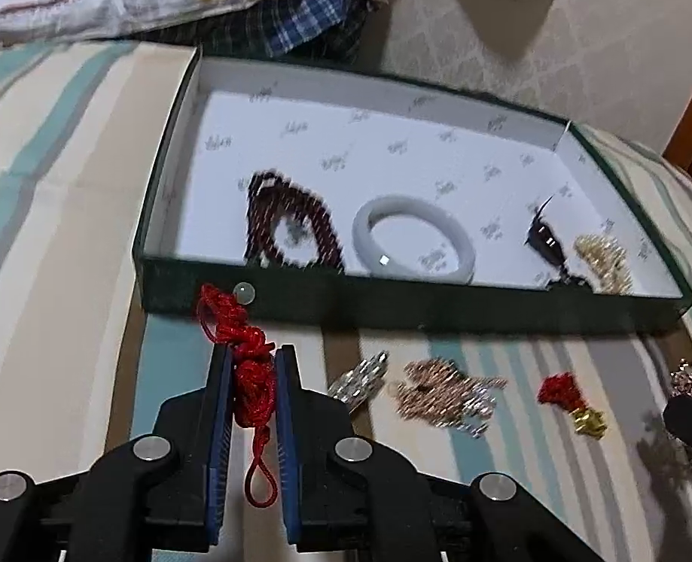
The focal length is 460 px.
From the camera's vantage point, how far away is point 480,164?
1.094ft

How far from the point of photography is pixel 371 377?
18.2 centimetres

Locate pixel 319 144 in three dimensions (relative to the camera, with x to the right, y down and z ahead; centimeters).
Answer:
(-1.6, -8.9, 29.5)

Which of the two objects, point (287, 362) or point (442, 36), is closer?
point (287, 362)

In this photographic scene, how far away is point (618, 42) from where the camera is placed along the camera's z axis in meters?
0.695

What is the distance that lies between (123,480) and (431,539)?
47 mm

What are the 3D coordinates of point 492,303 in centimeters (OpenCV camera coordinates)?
(6.6, 1.1, 20.0)

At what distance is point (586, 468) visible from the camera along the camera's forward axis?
18.3 cm

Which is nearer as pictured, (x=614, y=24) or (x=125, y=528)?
(x=125, y=528)

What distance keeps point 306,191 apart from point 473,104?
0.627ft

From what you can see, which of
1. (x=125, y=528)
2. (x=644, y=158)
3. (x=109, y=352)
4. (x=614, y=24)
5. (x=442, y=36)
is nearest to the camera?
(x=125, y=528)

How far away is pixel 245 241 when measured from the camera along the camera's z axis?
219 mm

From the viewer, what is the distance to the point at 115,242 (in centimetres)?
19.7

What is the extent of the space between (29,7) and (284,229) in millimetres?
487

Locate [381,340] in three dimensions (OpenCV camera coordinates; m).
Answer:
(0.016, 0.026, 0.202)

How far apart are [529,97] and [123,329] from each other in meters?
0.937

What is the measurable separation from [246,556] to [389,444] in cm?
6.8

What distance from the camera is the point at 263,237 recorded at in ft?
0.696

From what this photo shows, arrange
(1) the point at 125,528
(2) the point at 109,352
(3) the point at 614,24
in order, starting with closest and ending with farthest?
(1) the point at 125,528 < (2) the point at 109,352 < (3) the point at 614,24

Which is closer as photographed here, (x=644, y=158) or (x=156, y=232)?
(x=156, y=232)

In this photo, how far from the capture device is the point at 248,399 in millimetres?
112

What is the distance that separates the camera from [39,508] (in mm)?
56

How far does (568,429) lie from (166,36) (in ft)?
2.214
